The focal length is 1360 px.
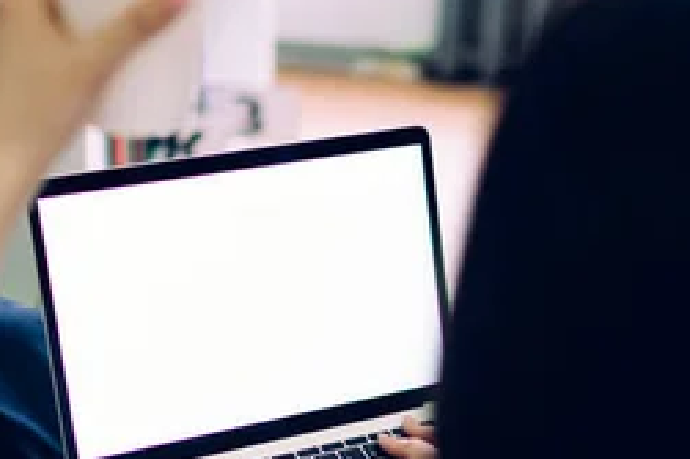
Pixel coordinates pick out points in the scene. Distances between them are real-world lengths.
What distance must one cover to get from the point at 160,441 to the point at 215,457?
0.05m

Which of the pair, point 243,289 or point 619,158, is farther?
point 243,289

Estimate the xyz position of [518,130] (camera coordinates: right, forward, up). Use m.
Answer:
(0.07, 0.51, 0.04)

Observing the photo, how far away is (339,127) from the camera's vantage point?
416cm

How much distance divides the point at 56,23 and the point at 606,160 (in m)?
0.31

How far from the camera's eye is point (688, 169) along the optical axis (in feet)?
1.56

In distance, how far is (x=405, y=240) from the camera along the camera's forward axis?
1205 millimetres

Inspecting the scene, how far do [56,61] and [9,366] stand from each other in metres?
0.46

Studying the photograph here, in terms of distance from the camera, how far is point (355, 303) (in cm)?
117

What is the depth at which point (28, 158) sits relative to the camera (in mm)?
669

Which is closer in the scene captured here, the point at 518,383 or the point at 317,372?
the point at 518,383

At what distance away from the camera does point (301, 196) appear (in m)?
1.15

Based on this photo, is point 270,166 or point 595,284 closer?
point 595,284

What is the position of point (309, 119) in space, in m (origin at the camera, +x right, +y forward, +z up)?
(-0.11, 4.22, 0.33)

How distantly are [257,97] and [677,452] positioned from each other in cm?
186

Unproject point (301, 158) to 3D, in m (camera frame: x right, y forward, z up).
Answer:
(-0.04, 1.15, 0.06)

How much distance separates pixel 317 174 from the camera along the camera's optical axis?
1155 mm

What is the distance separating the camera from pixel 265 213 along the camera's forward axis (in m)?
1.13

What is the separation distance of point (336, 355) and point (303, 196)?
0.45ft

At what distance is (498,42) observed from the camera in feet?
15.6

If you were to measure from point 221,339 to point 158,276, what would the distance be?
7cm
